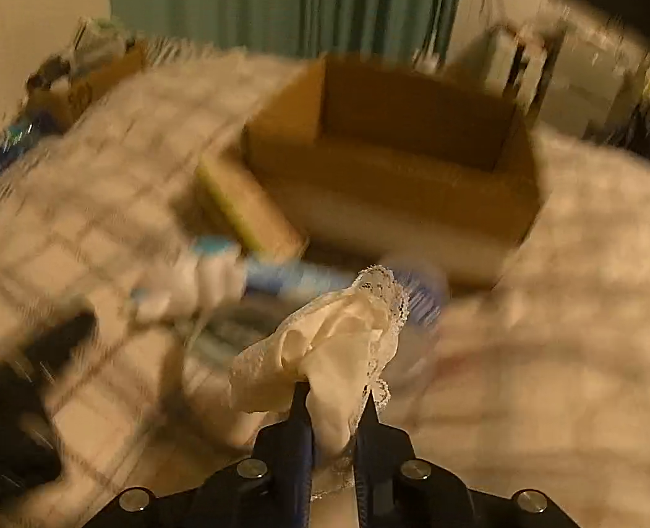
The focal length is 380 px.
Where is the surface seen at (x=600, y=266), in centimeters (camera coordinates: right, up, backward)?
(23.8, 0.3, -26.8)

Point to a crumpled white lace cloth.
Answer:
(333, 333)

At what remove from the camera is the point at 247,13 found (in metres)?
1.478

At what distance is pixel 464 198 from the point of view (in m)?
0.238

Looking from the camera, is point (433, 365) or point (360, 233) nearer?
point (433, 365)

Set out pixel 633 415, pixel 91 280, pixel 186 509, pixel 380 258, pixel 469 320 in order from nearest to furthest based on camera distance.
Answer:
pixel 186 509, pixel 633 415, pixel 91 280, pixel 469 320, pixel 380 258

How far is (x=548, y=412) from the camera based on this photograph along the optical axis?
15.4cm

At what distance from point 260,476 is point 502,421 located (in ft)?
0.442

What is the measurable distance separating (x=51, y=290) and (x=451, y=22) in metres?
2.392

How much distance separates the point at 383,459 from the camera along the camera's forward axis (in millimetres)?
78

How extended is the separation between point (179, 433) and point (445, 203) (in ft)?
0.711

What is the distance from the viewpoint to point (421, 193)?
24.5 centimetres

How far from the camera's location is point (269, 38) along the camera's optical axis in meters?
1.784

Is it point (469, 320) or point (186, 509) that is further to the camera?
point (469, 320)

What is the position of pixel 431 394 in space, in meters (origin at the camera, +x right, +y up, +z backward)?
(0.059, -0.071, -0.197)

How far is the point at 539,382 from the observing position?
0.175 meters

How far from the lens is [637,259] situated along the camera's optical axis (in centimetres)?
26.4

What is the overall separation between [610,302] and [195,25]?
4.888ft
